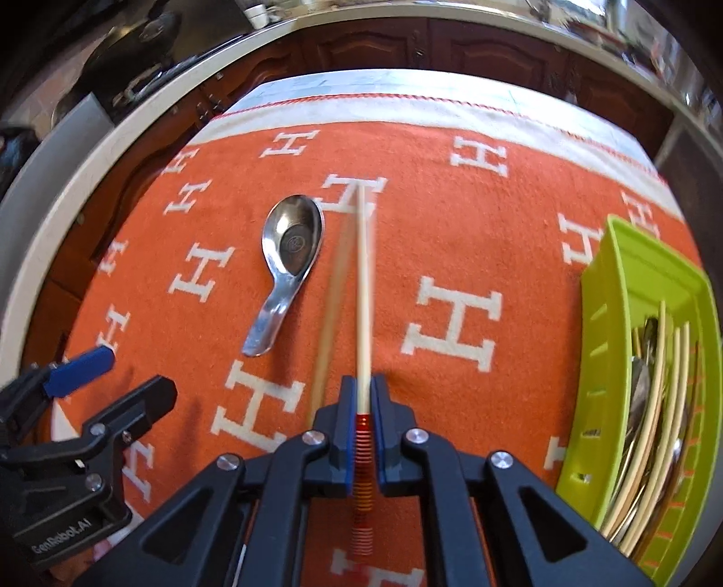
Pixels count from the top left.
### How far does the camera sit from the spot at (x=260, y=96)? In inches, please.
12.5 in

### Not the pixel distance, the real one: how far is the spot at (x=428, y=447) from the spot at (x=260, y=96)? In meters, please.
0.488 m

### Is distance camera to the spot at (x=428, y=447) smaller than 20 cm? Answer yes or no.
yes

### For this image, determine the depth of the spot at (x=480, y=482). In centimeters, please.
6.3 cm

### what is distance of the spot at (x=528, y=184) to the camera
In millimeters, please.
166 mm

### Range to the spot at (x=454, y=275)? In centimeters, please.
14.5 cm

